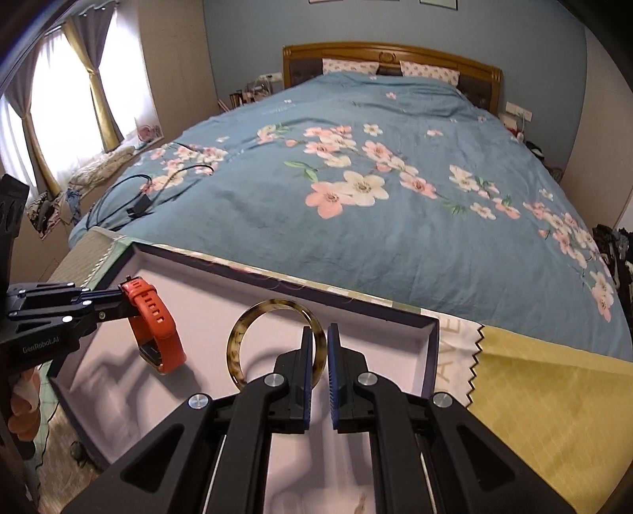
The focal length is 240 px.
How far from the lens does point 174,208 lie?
402 millimetres

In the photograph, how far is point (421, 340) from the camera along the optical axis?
14.8cm

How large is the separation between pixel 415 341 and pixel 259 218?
0.30 metres

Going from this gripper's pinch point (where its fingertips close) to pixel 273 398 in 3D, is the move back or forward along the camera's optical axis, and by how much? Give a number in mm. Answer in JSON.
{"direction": "back", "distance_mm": 61}

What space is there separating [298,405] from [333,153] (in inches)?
19.51

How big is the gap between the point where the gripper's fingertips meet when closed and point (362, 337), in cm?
4.4

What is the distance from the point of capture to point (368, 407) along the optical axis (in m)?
0.07

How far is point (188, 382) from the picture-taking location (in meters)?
0.14

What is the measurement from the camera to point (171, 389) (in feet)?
0.46

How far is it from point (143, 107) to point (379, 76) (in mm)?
2115

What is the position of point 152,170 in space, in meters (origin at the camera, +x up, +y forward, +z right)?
(0.367, 0.655, -0.586)

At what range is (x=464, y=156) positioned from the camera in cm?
59.3

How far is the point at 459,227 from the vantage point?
0.34m

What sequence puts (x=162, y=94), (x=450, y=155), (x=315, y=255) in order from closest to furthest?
(x=315, y=255) → (x=450, y=155) → (x=162, y=94)

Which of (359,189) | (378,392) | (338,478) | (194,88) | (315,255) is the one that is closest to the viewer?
(378,392)

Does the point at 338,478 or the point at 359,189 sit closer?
the point at 338,478

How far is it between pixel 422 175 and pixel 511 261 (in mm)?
288

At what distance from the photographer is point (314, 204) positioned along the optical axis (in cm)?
36.1

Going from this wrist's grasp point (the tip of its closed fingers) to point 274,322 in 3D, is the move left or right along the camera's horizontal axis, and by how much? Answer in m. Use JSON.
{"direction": "left", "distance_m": 0.033}

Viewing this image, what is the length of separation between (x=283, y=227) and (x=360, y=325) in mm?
235

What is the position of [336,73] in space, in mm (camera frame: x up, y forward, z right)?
(1437, 1303, 130)

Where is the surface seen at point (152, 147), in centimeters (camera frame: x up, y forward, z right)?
(116.9, 163.6, -152.9)

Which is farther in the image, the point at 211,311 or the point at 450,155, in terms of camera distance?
the point at 450,155

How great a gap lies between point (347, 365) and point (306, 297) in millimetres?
83

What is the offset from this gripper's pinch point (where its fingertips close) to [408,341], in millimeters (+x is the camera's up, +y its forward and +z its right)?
(-9, 23, 60)

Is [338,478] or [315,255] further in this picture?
[315,255]

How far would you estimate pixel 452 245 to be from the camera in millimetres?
313
